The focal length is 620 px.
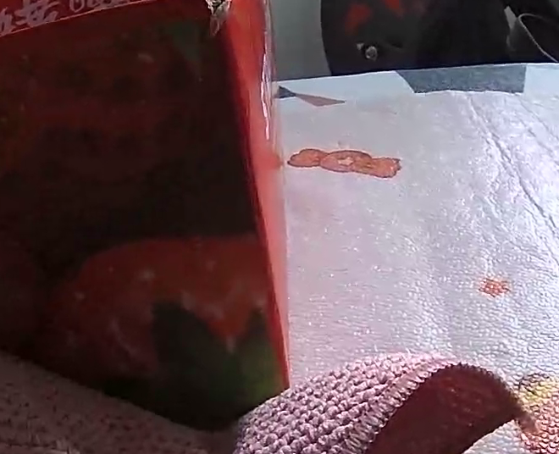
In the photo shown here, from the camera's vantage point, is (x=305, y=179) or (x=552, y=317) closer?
(x=552, y=317)

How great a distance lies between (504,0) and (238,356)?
0.85 meters

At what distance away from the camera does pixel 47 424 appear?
140 mm

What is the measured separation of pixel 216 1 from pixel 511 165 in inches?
9.11

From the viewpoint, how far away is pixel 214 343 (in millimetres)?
176

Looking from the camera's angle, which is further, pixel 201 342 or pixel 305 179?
pixel 305 179

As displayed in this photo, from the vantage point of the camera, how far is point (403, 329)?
0.22m

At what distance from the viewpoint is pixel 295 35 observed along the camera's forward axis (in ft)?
4.36

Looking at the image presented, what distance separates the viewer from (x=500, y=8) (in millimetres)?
884

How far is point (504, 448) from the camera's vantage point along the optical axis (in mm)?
171

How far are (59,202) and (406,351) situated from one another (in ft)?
0.41

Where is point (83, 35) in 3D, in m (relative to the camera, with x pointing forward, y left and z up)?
(0.128, 0.041, 0.043)

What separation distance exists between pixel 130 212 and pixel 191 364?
2.11 inches

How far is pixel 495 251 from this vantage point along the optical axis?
0.26 m

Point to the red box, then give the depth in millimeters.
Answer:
[8, 172], 145 millimeters

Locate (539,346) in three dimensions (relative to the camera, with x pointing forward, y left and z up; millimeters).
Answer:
(205, -91, -39)

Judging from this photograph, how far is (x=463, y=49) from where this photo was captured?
952mm

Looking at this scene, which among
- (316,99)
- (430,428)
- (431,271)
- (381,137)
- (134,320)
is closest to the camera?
(430,428)
